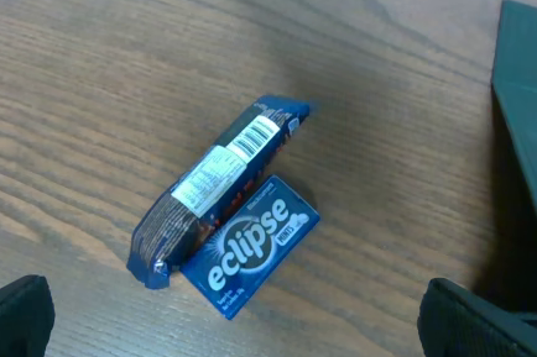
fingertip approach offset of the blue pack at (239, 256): 101 mm
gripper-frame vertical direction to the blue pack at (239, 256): down
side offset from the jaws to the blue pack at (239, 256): 4 mm right
